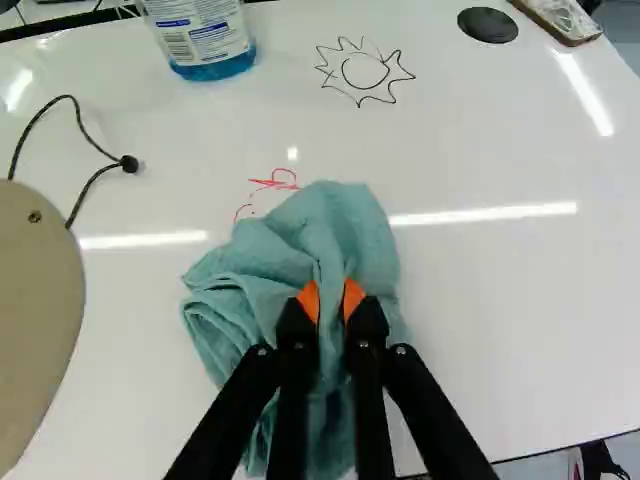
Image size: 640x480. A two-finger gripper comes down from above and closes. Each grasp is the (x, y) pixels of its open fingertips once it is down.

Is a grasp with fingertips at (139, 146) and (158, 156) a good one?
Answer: No

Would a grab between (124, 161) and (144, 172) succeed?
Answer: Yes

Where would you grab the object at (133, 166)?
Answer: [[109, 168], [158, 167]]

